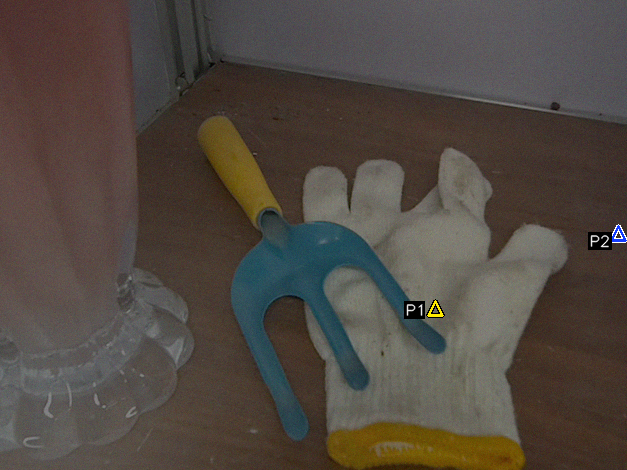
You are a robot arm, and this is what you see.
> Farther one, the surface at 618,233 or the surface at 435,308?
surface at 618,233
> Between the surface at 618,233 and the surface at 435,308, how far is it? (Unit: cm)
13.2
